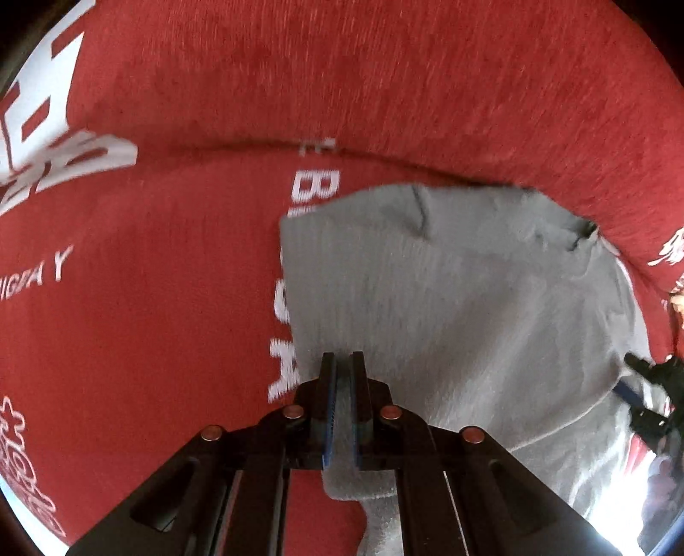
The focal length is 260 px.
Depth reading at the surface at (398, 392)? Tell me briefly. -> About 14.5 centimetres from the camera.
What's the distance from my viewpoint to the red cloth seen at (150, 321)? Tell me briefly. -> Roughly 14.0 centimetres from the viewpoint.
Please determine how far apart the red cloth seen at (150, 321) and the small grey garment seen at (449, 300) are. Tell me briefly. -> That's roughly 19.9 centimetres.
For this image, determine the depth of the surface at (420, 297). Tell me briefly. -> That's 16.4 centimetres.
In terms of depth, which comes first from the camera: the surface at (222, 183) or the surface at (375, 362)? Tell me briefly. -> Closer: the surface at (375, 362)
